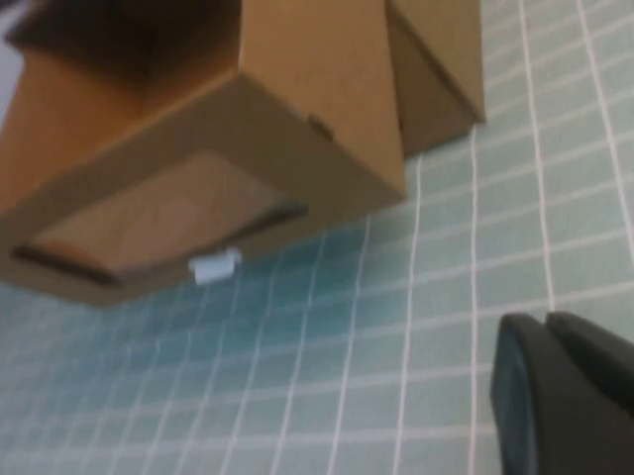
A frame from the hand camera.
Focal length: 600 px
What's the as-the-crow-flies distance from the spot at 444,355 to the spot at 382,107? Use centimetres.
15

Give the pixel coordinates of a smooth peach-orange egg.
not in frame

How far apart are the spot at 220,447 and the spot at 343,272 in real space, point to point? Use centimetres.
15

Point to a shoe box.
297,109

